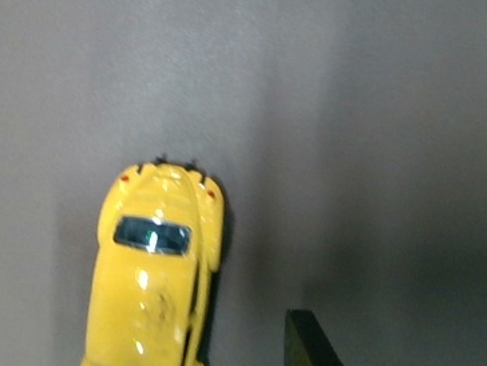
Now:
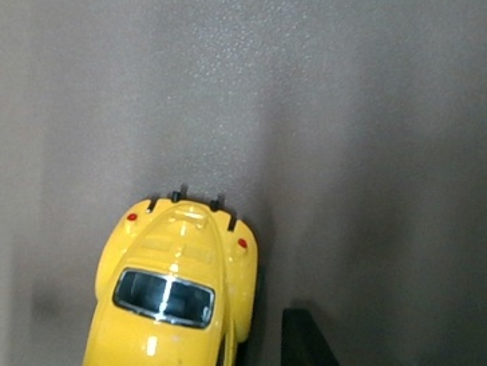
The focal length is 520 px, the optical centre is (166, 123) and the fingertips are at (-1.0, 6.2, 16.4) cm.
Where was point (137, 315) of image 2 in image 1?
[132, 248]
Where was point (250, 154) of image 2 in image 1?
[215, 127]
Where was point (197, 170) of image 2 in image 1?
[174, 141]
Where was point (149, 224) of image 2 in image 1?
[138, 183]
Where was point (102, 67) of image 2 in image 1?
[95, 62]
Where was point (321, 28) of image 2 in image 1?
[267, 26]
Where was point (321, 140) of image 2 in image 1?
[270, 113]
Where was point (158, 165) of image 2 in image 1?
[143, 138]
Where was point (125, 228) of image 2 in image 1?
[119, 187]
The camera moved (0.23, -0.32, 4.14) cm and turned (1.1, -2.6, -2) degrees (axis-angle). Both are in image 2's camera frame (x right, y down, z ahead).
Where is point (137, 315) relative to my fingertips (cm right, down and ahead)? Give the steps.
Same point in image 1: (132, 248)
Lens distortion: small
Corrected for the turn = (132, 248) rotated by (-1.1, 2.6, 2) degrees = (151, 257)
Parallax in y = 257 − 315 = -58 px
Pixels from centre = 257 − 123 = 134 px
Depth = (focal length × move down − pixels from centre × move ahead) / parallax = (520 × (-0.32) − 134 × 4.14) / (-58) = (-166.4 − 554.76) / (-58) = -721.16 / (-58) = 12.4 cm
Right of the camera = (x − centre x) × depth / focal length = (137 − 166) × 12.4 / 520 = -0.7 cm
Down from the camera = (y − centre y) × depth / focal length = (315 − 123) × 12.4 / 520 = 4.6 cm
From the fingertips = (right, down, depth) − fingertips = (-0.7, 4.6, 12.4) − (-1.0, 6.2, 16.4) = (0.3, -1.6, -4.0) cm
Between the fingers? no
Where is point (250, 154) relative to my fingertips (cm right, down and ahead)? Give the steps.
Same point in image 1: (215, 127)
Lens distortion: small
Corrected for the turn = (215, 127) rotated by (-1.1, 2.6, 2) degrees = (239, 139)
Parallax in y = 139 − 154 = -15 px
Pixels from centre = 139 − 123 = 16 px
Depth = (focal length × move down − pixels from centre × move ahead) / parallax = (520 × (-0.32) − 16 × 4.14) / (-15) = (-166.4 − 66.24) / (-15) = -232.64 / (-15) = 15.5 cm
Right of the camera = (x − centre x) × depth / focal length = (250 − 166) × 15.5 / 520 = 2.5 cm
Down from the camera = (y − centre y) × depth / focal length = (154 − 123) × 15.5 / 520 = 0.9 cm
From the fingertips = (right, down, depth) − fingertips = (2.5, 0.9, 15.5) − (-1.0, 6.2, 16.4) = (3.5, -5.3, -0.9) cm
Between the fingers? no
